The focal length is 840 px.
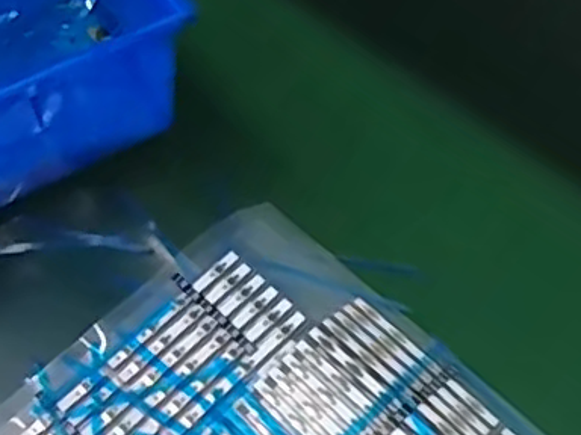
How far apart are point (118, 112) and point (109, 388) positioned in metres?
0.10

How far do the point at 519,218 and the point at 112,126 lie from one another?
12.63 inches

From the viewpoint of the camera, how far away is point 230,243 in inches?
12.27

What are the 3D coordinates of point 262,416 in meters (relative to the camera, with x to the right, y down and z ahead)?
(-0.010, 0.065, 0.281)

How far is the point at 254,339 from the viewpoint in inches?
11.51

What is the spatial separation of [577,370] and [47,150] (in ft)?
1.25

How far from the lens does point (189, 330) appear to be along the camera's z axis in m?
0.29

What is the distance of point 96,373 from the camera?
28.3 centimetres

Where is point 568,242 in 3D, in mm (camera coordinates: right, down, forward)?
(165, 15, 559)

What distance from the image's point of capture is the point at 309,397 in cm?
28.4

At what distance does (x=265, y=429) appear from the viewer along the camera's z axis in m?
0.28

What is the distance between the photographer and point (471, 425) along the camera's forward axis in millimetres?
288

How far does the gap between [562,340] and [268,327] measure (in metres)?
0.32

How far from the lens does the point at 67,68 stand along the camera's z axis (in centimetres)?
26.9

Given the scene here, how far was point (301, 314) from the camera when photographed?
29.7 cm

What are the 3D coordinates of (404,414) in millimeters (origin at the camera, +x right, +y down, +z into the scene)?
(34, 63, 281)
